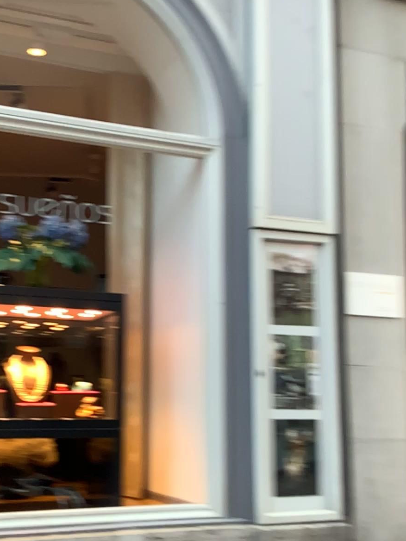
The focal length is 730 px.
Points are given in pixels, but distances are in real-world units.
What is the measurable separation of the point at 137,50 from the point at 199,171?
86 centimetres

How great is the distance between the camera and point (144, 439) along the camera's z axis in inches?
171

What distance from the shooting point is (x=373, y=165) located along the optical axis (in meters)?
4.49

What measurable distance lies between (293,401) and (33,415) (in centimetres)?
149

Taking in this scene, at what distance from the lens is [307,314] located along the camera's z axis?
4.34 meters

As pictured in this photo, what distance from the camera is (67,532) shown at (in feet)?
11.2

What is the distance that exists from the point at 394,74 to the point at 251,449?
7.93 feet

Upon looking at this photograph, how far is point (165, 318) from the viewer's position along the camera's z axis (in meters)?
4.43

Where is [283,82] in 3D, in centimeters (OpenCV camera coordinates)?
(46, -110, 438)

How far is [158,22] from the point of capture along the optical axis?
419cm

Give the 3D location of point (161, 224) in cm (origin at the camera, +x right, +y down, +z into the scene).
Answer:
(-26, -29, 461)

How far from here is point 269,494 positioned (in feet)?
13.0

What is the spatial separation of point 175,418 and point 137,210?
1.35 meters

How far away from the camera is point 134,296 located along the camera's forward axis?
4.46 m

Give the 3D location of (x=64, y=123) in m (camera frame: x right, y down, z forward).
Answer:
(-0.74, -0.78, 3.91)

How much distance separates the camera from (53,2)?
4.15 meters
